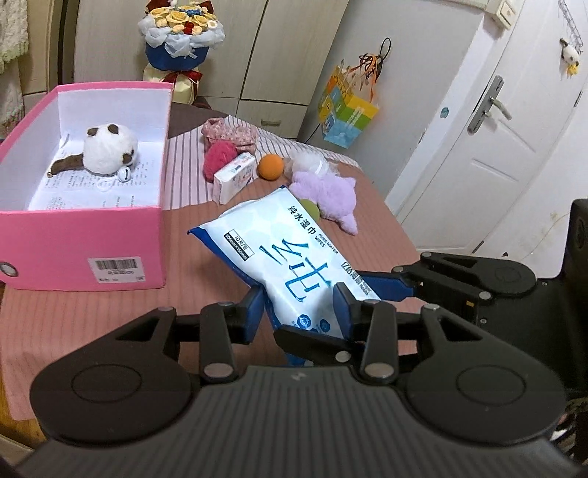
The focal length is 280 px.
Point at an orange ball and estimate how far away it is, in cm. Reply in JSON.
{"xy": [271, 166], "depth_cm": 41.4}
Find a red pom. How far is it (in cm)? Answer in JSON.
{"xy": [218, 157], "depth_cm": 36.1}
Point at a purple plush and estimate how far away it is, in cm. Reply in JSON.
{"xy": [326, 194], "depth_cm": 39.7}
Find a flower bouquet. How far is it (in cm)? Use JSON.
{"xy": [180, 33], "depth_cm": 55.1}
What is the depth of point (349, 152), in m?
0.994
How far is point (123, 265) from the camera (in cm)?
19.7
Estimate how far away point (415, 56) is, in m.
0.673
